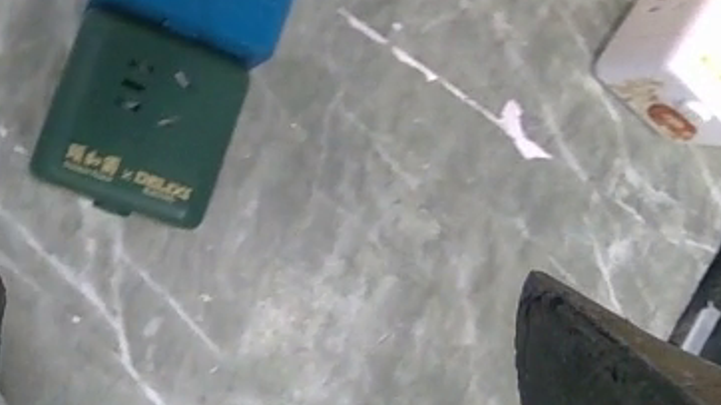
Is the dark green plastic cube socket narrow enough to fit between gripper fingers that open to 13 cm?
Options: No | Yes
Yes
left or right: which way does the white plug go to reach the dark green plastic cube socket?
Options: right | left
left
